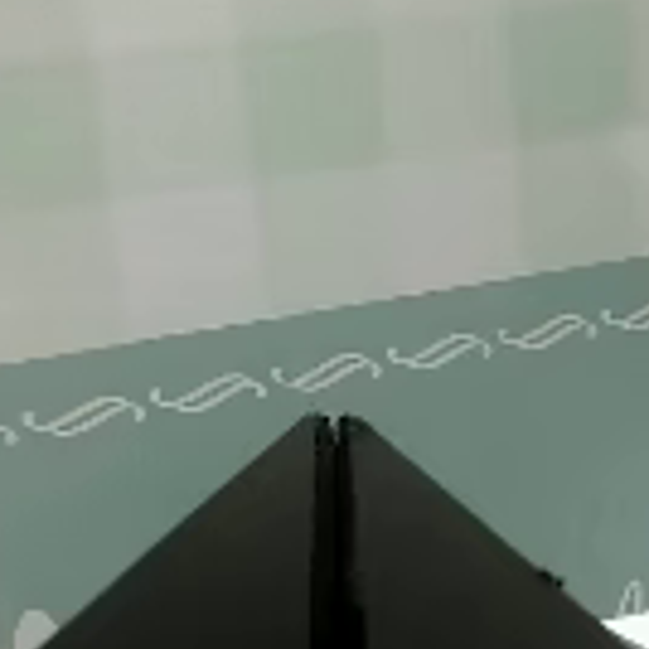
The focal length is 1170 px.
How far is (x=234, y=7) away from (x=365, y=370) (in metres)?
0.110

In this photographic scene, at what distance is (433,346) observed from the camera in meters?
0.346

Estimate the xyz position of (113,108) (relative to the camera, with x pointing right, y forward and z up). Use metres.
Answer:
(-0.056, 0.310, 0.058)

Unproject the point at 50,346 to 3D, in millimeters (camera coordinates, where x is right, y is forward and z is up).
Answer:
(-74, 319, -6)

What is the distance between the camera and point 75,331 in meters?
0.320

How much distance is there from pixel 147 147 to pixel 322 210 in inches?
2.04

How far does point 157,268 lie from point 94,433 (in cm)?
4.9

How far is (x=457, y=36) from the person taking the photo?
329mm

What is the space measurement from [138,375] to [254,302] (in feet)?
0.125

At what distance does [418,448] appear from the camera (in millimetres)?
351

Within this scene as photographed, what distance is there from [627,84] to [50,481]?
203mm

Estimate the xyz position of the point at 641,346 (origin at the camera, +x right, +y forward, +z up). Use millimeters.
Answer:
(99, 363, -7)

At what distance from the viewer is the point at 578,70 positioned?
13.37 inches

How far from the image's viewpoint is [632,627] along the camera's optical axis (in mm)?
384

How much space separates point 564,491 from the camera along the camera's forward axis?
36.7 centimetres

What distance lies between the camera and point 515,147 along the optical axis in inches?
13.38

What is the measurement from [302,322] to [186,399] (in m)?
0.040

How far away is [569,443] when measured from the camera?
0.364 meters
